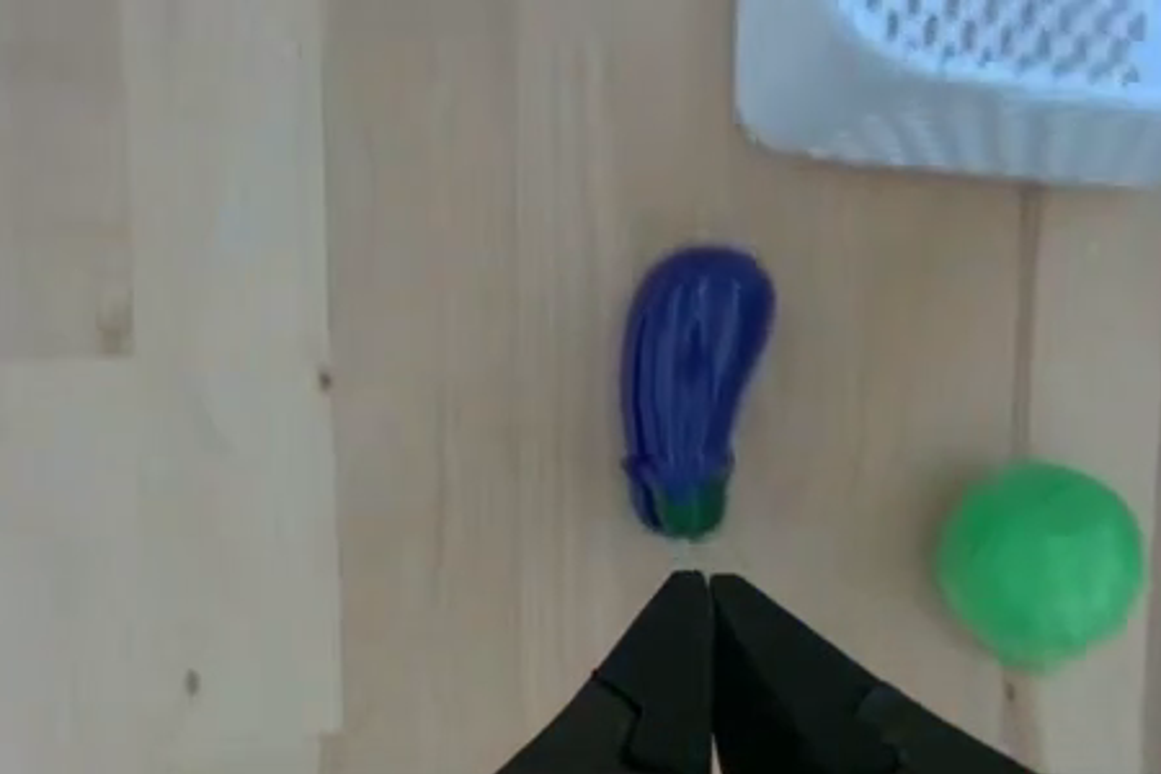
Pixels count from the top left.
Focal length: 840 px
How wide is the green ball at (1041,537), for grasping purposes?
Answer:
Just about 5.1 centimeters.
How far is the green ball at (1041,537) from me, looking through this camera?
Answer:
I'd estimate 20.8 centimeters.
